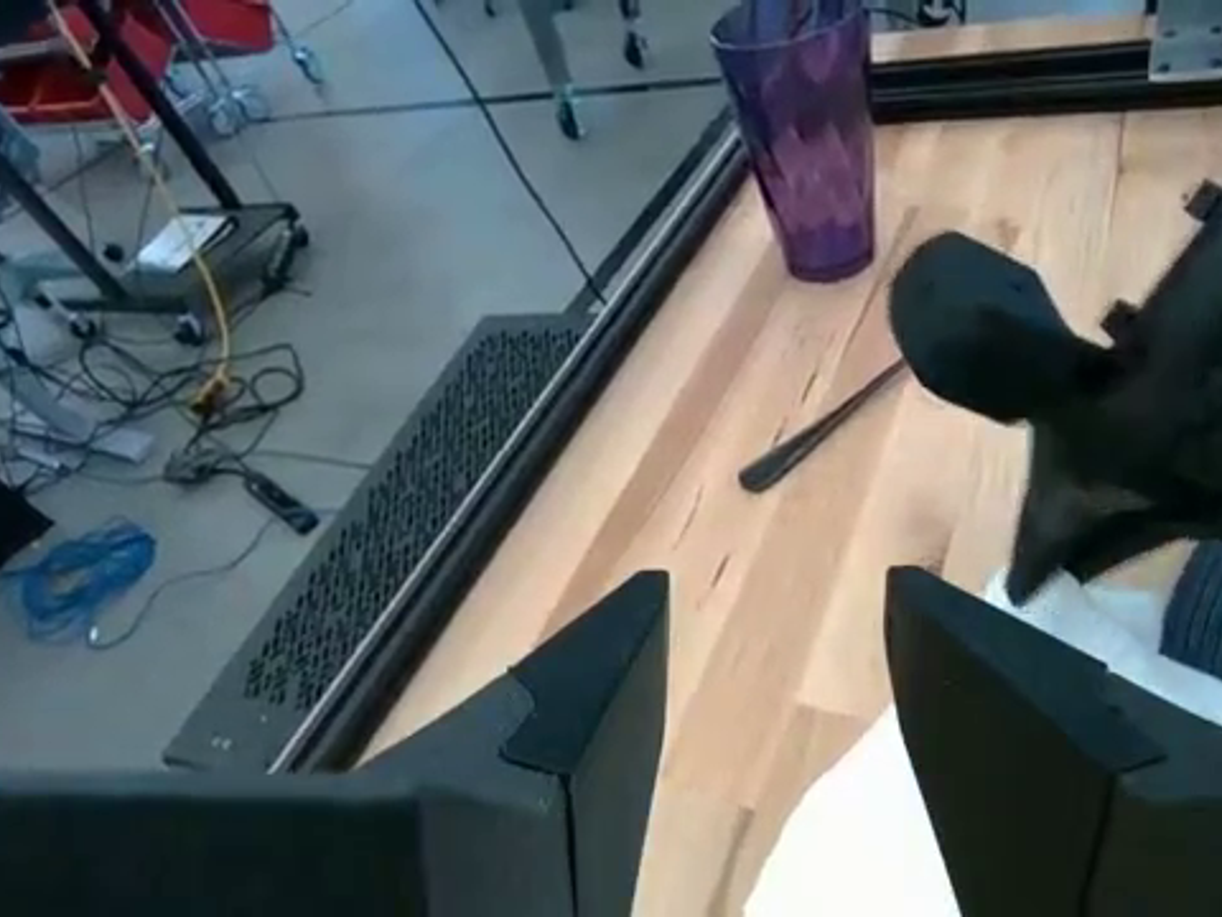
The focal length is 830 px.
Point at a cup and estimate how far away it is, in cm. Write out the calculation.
Position in the image: (821, 126)
Edges: (746, 143), (871, 138)
Span in the image = sqrt((871 - 746)^2 + (143 - 138)^2) = 125 px
Real span: about 7.1 cm
Depth = focal length * real span / span in the image = 830 * 7.1 / 125 = 47.1 cm
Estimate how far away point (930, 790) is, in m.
0.091
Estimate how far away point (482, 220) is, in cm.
257.8
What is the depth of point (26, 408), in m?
2.232
